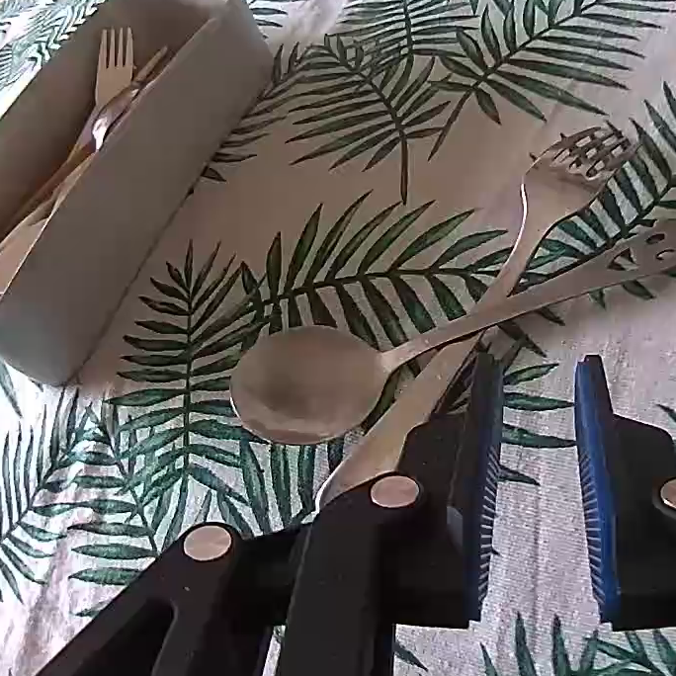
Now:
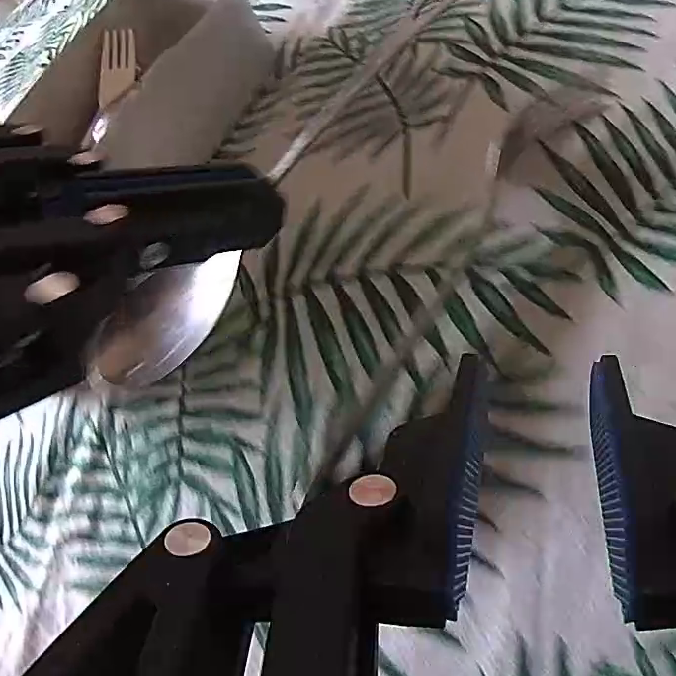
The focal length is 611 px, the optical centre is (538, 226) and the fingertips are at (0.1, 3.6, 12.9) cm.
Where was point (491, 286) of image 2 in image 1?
[486, 289]
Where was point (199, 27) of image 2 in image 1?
[203, 31]
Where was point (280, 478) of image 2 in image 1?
[287, 468]
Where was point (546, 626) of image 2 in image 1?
[542, 604]
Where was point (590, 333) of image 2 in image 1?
[577, 334]
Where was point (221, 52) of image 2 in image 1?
[225, 58]
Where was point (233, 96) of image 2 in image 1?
[234, 100]
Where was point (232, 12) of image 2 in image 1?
[235, 17]
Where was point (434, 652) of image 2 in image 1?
[440, 634]
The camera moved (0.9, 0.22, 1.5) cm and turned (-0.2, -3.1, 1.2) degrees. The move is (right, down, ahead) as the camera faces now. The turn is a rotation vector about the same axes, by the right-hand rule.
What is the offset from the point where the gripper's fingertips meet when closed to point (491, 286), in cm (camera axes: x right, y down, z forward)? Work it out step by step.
Same point in image 1: (486, 289)
Lens distortion: small
Without the rotation = (486, 289) rotated by (0.2, 3.1, -1.2) degrees = (520, 287)
Parallax in x = 520 - 491 = 29 px
Pixels from centre = 520 - 538 = -18 px
Depth = (focal length * move right - pixels from centre * move ahead) / parallax = (611 * 0.9 - (-18) * 1.5) / 29 = (549.9 - (-27)) / 29 = 576.9 / 29 = 19.9 cm
Right of the camera = (x - centre x) * depth / focal length = (491 - 538) * 19.9 / 611 = -1.5 cm
Down from the camera = (y - centre y) * depth / focal length = (286 - 226) * 19.9 / 611 = 2.0 cm
Offset = (right, down, depth) - fingertips = (-1.5, 2.0, 19.9) - (0.1, 3.6, 12.9) = (-1.6, -1.6, 7.0) cm
Between the fingers? no
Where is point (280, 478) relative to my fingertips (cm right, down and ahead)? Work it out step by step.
Same point in image 1: (287, 468)
Lens distortion: too large to triangulate
Depth ~ 16.2 cm
Right of the camera ~ -7.8 cm
Down from the camera ~ 7.6 cm
Offset = (right, down, depth) - fingertips = (-7.8, 7.6, 16.2) - (0.1, 3.6, 12.9) = (-7.9, 4.0, 3.3) cm
Between the fingers? no
